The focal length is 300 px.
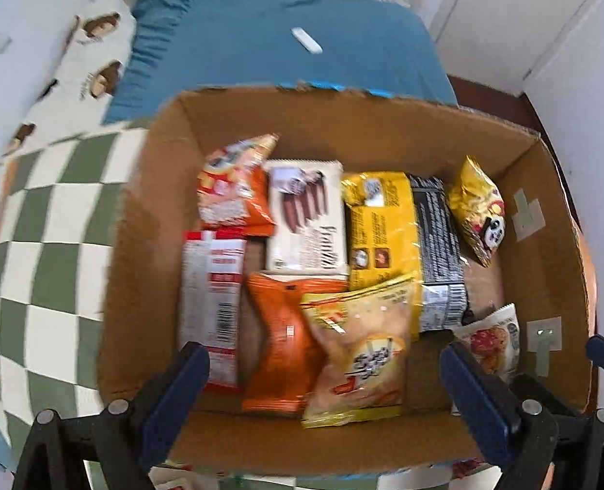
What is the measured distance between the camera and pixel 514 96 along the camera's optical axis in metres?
1.559

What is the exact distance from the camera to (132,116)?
733 mm

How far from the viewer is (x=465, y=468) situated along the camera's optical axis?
0.649 ft

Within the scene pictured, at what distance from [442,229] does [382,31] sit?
108.9cm

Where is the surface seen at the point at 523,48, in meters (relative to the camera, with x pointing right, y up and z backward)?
(1.340, 1.252, -1.140)

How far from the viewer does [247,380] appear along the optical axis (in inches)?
8.67

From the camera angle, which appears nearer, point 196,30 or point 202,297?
point 202,297

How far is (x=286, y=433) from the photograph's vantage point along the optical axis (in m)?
0.179

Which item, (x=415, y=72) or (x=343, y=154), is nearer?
(x=343, y=154)

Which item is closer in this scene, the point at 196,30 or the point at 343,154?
the point at 343,154

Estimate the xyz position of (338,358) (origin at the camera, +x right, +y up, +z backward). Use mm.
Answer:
(24, -77, -190)

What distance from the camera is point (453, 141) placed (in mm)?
226

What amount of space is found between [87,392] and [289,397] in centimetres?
21.1

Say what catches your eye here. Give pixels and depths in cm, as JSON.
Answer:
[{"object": "blue bed", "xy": [282, 56], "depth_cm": 83.5}, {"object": "yellow bread bag", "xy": [360, 357], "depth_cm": 18.8}, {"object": "white oat cookie pack", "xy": [490, 342], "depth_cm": 19.7}, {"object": "open cardboard box", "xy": [142, 240], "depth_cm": 18.3}]

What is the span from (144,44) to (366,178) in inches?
44.46

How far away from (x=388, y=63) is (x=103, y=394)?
109.2cm

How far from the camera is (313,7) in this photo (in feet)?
3.070

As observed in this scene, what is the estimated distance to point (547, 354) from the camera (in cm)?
17.5
